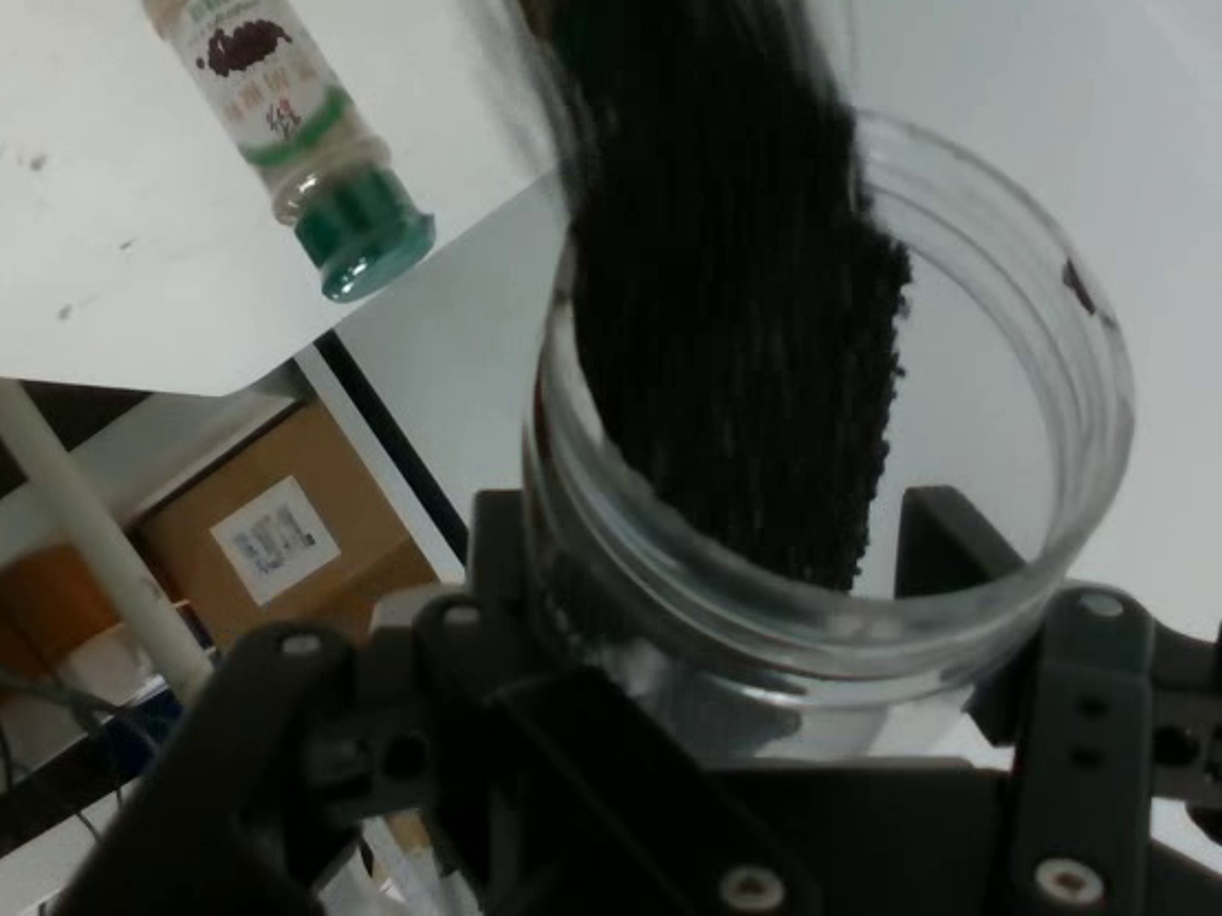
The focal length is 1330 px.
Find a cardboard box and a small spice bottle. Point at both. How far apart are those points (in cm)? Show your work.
Cardboard box: at (287, 533), depth ≈ 134.2 cm
Small spice bottle: at (282, 106), depth ≈ 36.5 cm
Offset across the image ≈ 28.2 cm
Depth offset = 134.2 - 36.5 = 97.7 cm
Total distance = √(offset across the image² + depth offset²) = √(28.2² + 97.7²) = 101.7 cm
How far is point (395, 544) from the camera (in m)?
1.32
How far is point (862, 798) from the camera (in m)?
0.11
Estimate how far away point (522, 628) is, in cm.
14.0
